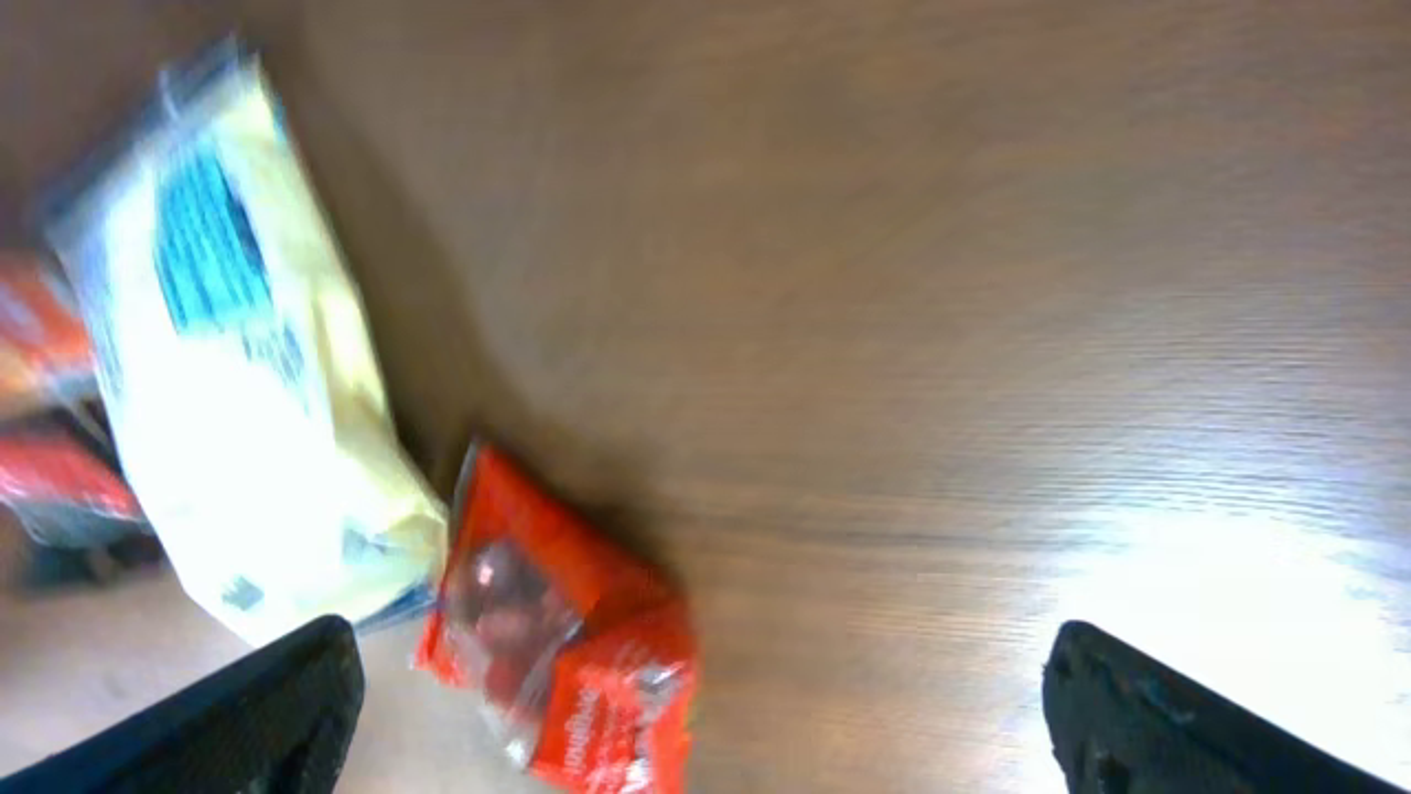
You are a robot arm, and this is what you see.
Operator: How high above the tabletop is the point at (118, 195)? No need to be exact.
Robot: 3 cm.
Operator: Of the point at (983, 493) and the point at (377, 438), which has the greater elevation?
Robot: The point at (377, 438).
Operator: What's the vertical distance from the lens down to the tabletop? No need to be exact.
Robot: 24 cm.
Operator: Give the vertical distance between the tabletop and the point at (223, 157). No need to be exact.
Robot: 3 cm.
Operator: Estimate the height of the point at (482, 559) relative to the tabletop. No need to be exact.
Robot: 3 cm.
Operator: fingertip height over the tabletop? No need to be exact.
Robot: 16 cm.
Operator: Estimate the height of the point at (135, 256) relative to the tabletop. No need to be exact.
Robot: 4 cm.
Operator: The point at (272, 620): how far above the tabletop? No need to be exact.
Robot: 4 cm.
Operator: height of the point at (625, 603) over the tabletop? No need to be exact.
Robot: 3 cm.
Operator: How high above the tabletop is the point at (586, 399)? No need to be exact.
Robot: 0 cm.
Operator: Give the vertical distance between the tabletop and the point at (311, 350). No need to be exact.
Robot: 4 cm.
